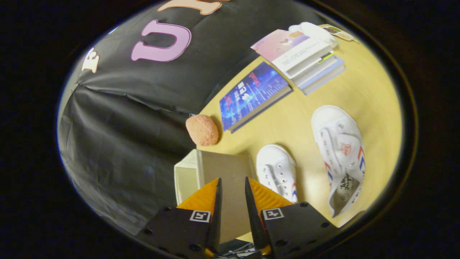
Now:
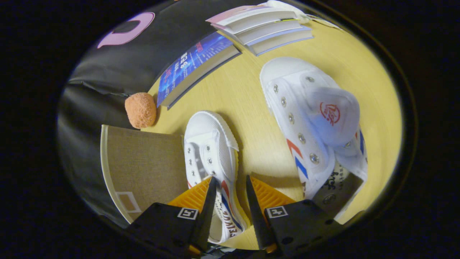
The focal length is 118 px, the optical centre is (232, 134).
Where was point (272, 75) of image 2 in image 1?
[319, 121]
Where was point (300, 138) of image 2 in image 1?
[330, 161]
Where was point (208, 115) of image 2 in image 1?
[277, 147]
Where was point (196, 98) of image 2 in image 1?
[260, 127]
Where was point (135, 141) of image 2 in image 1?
[220, 161]
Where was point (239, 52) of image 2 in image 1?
[291, 89]
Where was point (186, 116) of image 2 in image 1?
[252, 141]
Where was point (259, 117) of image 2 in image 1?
[309, 147]
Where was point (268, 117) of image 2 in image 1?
[314, 146]
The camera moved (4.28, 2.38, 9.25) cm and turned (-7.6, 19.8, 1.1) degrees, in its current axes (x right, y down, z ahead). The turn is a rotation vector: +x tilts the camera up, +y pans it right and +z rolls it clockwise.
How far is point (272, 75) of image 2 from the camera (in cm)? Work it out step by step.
In image 1: (319, 121)
Lens distortion: too large to triangulate
Depth ≈ 11.3 cm
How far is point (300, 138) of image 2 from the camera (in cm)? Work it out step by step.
In image 1: (330, 161)
Lens distortion: too large to triangulate
Depth ≈ 8.3 cm
